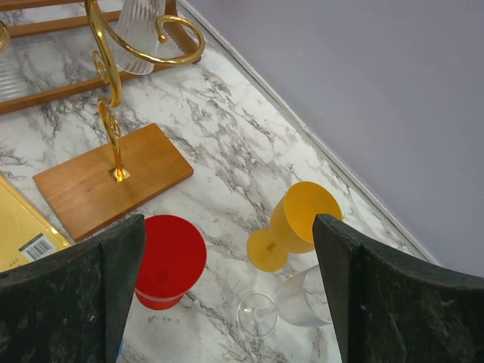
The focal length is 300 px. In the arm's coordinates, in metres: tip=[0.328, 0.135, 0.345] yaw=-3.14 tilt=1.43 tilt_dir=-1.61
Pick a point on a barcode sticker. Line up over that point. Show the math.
Barcode sticker: pixel (39, 247)
Where the gripper would land: (183, 289)
Offset right in the picture: about -0.182 m
Offset up in the picture: about 0.073 m
Picture right, in the arm's axes = (cos(yaw), sin(yaw)) = (cos(-3.14), sin(-3.14)) = (-1.000, -0.002)
Picture up, in the arm's axes = (-sin(yaw), cos(yaw)) = (0.002, -1.000)
Move = offset right * picture right + offset up * picture up = -0.182 * (-1.000, -0.002) + 0.073 * (0.002, -1.000) = (0.182, -0.073) m
Goal = tip + move = (0.328, 0.135) + (0.182, -0.073) = (0.510, 0.062) m
Distance to move = sqrt(0.182^2 + (-0.073)^2) = 0.196 m
Lined up already (within 0.02 m)? 0.196 >= 0.02, so no
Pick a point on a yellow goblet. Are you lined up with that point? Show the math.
Yellow goblet: pixel (288, 234)
Where the gripper would land: (183, 289)
Offset right in the picture: about 0.122 m
Offset up in the picture: about 0.073 m
Picture right, in the arm's axes = (cos(yaw), sin(yaw)) = (cos(-3.14), sin(-3.14)) = (-1.000, -0.002)
Picture up, in the arm's axes = (-sin(yaw), cos(yaw)) = (0.002, -1.000)
Move = offset right * picture right + offset up * picture up = 0.122 * (-1.000, -0.002) + 0.073 * (0.002, -1.000) = (-0.122, -0.073) m
Goal = tip + move = (0.328, 0.135) + (-0.122, -0.073) = (0.206, 0.062) m
Distance to move = sqrt((-0.122)^2 + (-0.073)^2) = 0.142 m
Lined up (within 0.02 m)? 0.142 >= 0.02, so no
